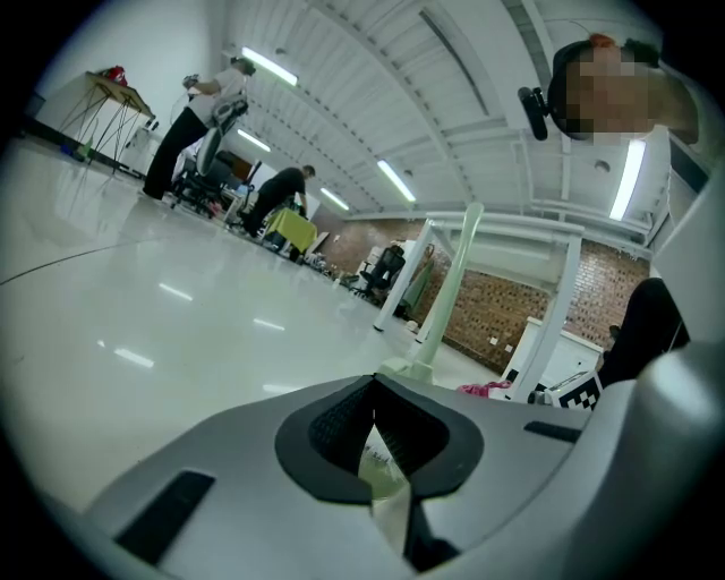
closest to lens, pixel (431, 306) or pixel (325, 255) ... Pixel (431, 306).
true distance pixel (344, 190) to pixel (500, 315) ... 5.70 m.
pixel (500, 315) distance from lens ... 2.22 m.
farther object (pixel (242, 218) | pixel (222, 312)) ... Pixel (242, 218).
